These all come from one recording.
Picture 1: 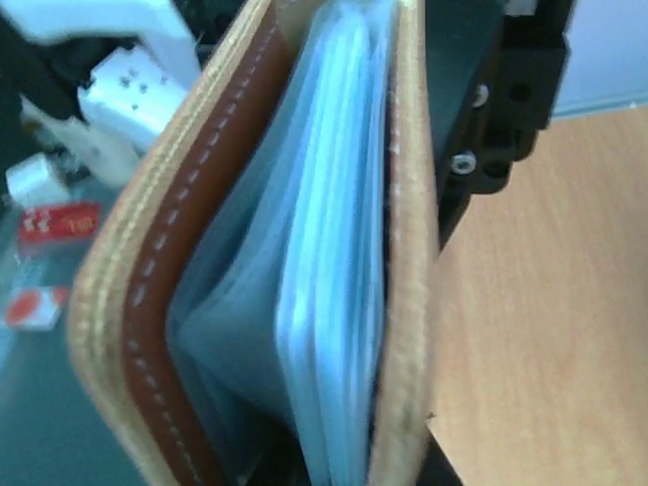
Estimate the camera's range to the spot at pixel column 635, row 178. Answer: 52.4 cm
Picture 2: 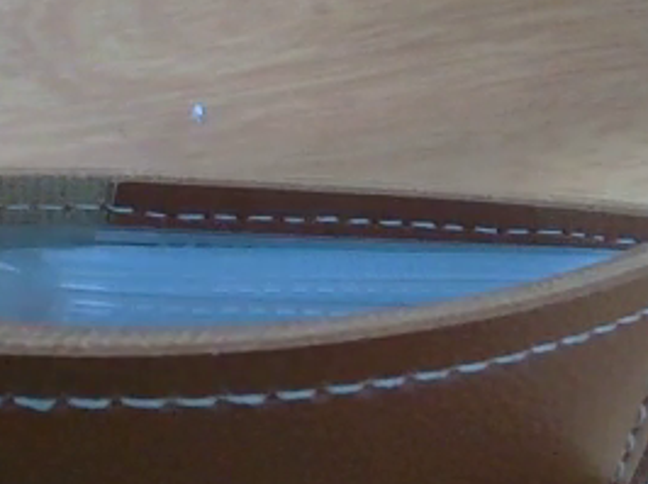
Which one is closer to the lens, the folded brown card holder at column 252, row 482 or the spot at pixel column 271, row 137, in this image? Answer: The folded brown card holder at column 252, row 482
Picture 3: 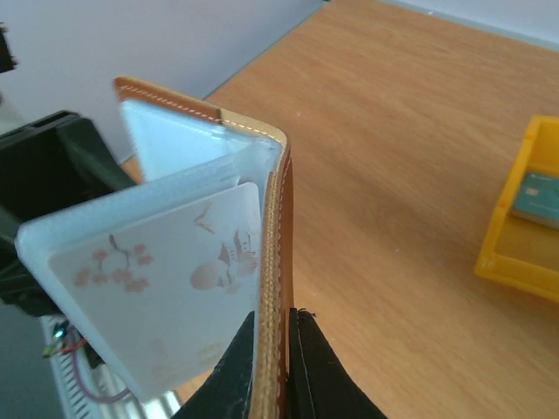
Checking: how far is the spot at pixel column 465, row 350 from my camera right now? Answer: 34.1 cm
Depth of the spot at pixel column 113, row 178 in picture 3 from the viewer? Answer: 18.0 cm
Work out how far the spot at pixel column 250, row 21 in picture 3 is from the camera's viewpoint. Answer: 73.7 cm
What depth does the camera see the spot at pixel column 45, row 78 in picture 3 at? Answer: 57.5 cm
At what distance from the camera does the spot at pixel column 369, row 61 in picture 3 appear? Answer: 60.5 cm
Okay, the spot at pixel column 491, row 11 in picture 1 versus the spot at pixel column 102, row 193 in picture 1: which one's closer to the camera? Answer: The spot at pixel column 491, row 11 in picture 1
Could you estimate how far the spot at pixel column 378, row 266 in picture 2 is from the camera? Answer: 8.4 cm
